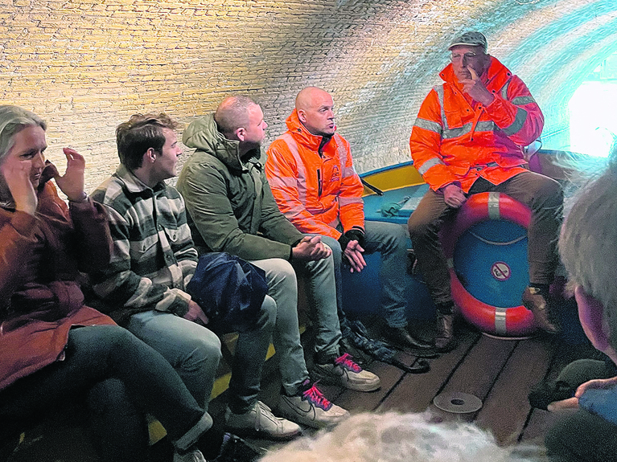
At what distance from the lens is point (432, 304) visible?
12.3ft

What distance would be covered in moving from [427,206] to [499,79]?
770mm

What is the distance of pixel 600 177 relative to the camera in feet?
2.65

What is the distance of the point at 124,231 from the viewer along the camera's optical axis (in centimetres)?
240

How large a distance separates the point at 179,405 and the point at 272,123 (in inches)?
97.5

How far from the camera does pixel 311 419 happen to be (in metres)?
2.79

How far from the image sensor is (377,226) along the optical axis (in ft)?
11.9

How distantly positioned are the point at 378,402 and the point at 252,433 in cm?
60

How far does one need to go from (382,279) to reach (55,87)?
1855 millimetres

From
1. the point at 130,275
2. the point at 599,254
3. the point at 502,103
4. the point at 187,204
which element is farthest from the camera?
the point at 502,103

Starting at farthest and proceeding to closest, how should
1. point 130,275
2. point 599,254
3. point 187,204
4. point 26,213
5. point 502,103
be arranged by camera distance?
point 502,103, point 187,204, point 130,275, point 26,213, point 599,254

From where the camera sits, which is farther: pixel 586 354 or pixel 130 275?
pixel 586 354

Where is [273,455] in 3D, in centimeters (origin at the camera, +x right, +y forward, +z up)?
(-13, 256, -85)

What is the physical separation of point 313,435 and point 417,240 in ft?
4.13

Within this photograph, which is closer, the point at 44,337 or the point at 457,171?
the point at 44,337

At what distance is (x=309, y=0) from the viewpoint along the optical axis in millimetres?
3799

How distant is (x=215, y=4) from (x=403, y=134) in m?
3.23

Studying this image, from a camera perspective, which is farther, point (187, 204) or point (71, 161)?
point (187, 204)

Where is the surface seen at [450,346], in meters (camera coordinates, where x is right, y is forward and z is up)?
(0.72, 3.43, -0.59)

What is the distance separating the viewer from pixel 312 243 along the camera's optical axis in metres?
3.12

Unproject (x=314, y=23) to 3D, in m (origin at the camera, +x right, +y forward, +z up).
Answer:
(0.04, 4.04, 1.24)

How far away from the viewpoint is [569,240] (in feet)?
2.69

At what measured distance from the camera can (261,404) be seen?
2.74m
